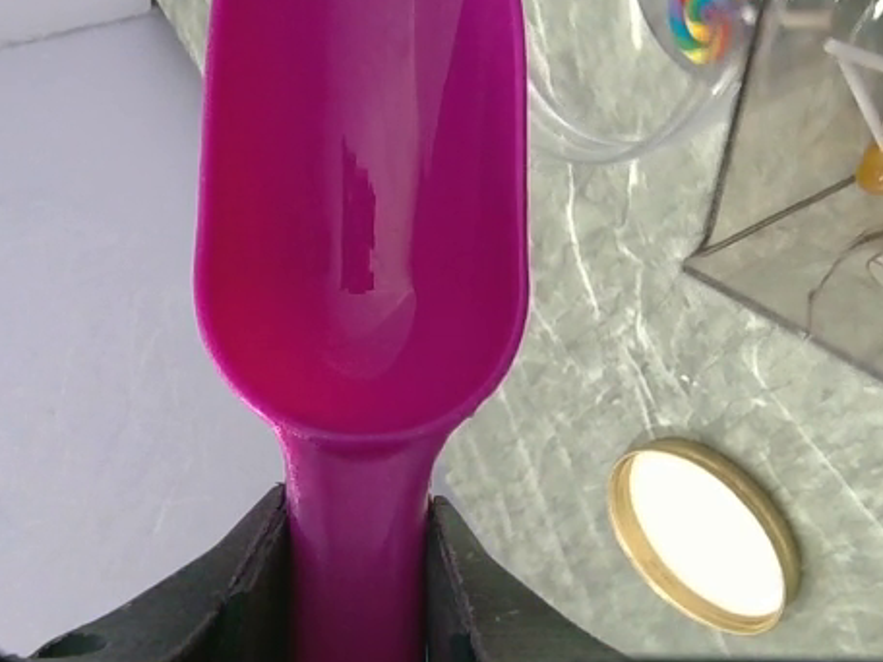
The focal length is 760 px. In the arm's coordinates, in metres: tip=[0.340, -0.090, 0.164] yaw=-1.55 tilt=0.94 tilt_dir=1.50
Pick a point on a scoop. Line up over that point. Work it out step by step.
Scoop: pixel (361, 200)
Going straight down, the gripper lands at: (823, 251)
Gap right in the picture ≈ -0.014 m
Gap up in the picture ≈ 0.057 m
Picture right, in the arm's axes = (cos(yaw), sin(yaw)) = (cos(-1.55), sin(-1.55)) = (0.021, -1.000)
Picture up, in the arm's axes = (-sin(yaw), cos(yaw)) = (1.000, 0.021)
Move = gap right × picture right + gap up × picture up = -0.014 × (0.021, -1.000) + 0.057 × (1.000, 0.021) = (0.057, 0.015) m
New position = tip + move = (0.340, -0.090) + (0.057, 0.015) = (0.397, -0.075) m
Distance to move = √(0.057² + 0.015²) = 0.059 m
Lined up before moving (within 0.02 m)? 0.059 ≥ 0.02, so no
